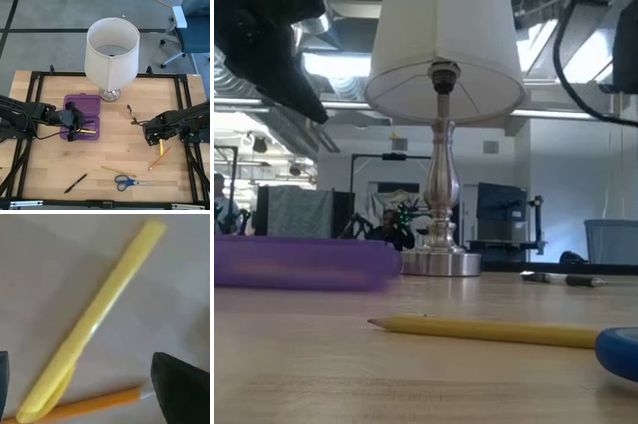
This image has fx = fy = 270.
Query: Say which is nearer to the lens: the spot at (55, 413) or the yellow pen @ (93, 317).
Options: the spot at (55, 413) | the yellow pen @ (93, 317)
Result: the yellow pen @ (93, 317)
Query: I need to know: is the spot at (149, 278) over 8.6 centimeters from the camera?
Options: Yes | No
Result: Yes
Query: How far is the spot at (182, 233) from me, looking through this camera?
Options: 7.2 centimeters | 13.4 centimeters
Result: 13.4 centimeters
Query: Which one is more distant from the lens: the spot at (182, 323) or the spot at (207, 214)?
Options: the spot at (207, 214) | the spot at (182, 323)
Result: the spot at (182, 323)
